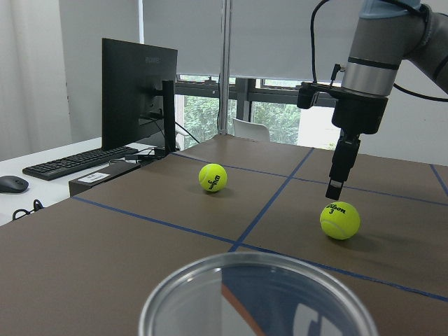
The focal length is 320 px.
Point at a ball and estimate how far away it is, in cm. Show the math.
Position in the image: (339, 217)
Edge pixels: (320, 220), (360, 220)
Size in the image = 360 − 320 = 40 px
True size ≈ 6.8 cm
Depth = focal length × true size / size in the image = 320 × 6.8 / 40 = 54.4 cm
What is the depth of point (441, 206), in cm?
76.3
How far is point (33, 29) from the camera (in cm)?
202.3
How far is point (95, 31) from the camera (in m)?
2.200
